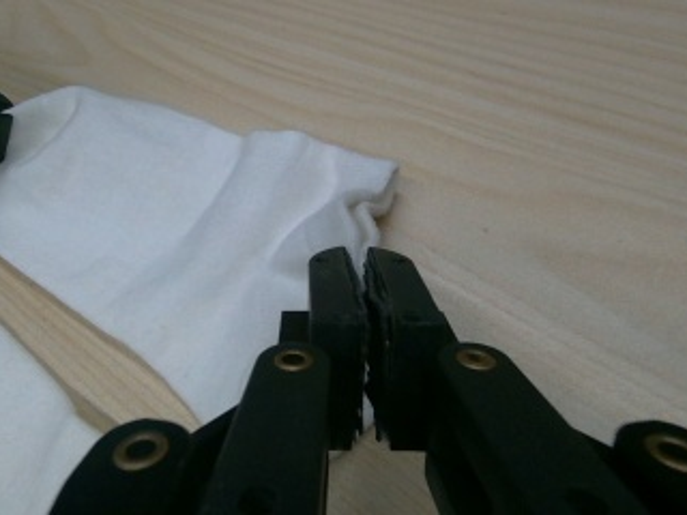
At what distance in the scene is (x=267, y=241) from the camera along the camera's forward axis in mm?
132

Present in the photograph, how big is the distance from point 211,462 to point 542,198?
11.9cm

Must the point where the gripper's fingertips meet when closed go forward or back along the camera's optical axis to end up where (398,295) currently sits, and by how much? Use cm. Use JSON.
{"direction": "back", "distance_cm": 2.9}

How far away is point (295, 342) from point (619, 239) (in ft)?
0.334

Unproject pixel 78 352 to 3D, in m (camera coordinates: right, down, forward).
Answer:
(-0.078, 0.028, 0.132)

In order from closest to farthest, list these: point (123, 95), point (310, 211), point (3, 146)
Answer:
point (310, 211), point (3, 146), point (123, 95)

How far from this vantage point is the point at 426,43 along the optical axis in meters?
0.179

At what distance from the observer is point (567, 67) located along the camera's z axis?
6.46 inches

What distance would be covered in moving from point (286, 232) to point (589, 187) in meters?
0.089

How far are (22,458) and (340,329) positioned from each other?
103 millimetres

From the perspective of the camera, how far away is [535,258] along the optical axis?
131 millimetres

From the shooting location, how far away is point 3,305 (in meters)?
0.144

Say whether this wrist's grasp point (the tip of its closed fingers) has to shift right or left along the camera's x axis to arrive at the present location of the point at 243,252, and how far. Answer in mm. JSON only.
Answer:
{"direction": "left", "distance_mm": 30}

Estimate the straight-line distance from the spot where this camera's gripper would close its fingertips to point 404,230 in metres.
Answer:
0.032

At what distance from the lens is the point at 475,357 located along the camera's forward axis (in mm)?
74

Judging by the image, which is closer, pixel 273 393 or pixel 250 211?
pixel 273 393

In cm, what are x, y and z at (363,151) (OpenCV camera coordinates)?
(0.7, -3.6, 15.7)

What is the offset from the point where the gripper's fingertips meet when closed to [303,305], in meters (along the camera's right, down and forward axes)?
(-0.012, 0.006, 0.003)

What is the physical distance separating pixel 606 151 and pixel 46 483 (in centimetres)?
18.3

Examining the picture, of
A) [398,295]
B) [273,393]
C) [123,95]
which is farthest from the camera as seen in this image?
[123,95]

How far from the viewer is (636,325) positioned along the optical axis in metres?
0.120

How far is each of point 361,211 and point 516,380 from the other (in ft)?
0.239

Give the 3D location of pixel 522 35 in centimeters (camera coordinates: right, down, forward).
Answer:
(6.5, -8.1, 17.4)

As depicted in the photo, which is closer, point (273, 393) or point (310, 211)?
point (273, 393)

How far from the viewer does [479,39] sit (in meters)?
0.176

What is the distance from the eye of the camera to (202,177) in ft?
0.527
